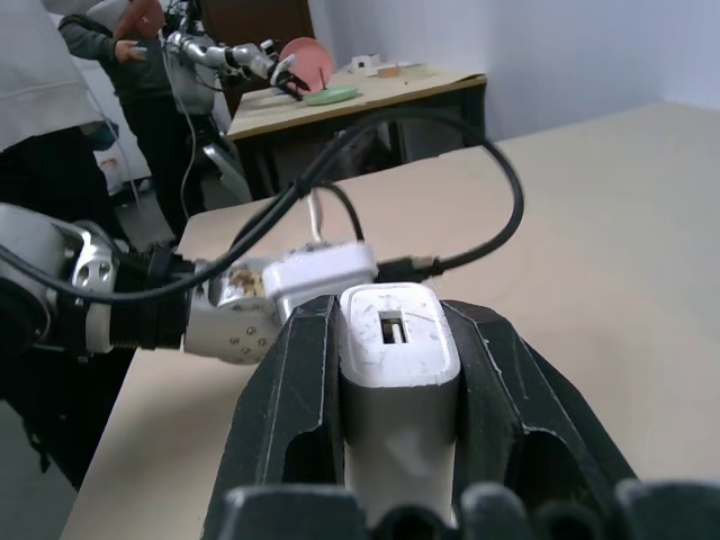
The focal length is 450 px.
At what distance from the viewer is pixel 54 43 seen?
2.351ft

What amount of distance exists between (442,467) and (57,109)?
2.824 ft

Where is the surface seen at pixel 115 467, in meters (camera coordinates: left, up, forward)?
(0.151, -0.126, 0.278)

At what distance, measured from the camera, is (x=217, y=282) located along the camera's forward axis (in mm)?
265

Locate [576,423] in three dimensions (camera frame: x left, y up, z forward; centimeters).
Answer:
(-3.1, -2.1, 6.1)

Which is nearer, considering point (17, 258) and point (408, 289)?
point (408, 289)

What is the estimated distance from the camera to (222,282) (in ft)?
0.872

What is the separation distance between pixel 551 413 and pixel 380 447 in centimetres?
3.1

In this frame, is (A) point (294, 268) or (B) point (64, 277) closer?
(A) point (294, 268)

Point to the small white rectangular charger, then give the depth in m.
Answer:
(396, 351), 0.080 m

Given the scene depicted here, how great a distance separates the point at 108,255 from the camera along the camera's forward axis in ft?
0.791

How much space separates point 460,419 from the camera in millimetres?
78

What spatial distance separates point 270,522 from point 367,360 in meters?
0.036

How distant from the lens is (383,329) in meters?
0.089

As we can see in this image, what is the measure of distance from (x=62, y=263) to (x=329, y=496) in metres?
0.250

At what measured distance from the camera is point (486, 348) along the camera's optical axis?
0.232ft

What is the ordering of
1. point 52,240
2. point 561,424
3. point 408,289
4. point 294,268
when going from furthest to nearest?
point 52,240 → point 294,268 → point 408,289 → point 561,424

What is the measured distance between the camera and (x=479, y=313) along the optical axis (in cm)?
8.3
